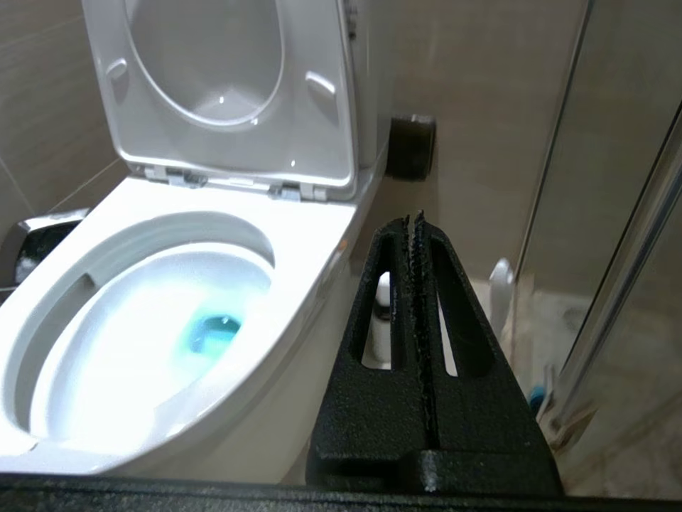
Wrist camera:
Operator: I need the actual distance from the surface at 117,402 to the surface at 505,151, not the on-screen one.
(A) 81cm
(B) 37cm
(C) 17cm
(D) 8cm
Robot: (A)
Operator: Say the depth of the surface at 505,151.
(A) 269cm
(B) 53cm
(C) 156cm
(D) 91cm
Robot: (D)
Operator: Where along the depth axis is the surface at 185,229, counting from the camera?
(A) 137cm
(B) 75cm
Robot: (B)
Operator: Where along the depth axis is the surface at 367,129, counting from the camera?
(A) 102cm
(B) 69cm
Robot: (B)
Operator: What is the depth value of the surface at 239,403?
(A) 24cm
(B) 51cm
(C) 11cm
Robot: (B)
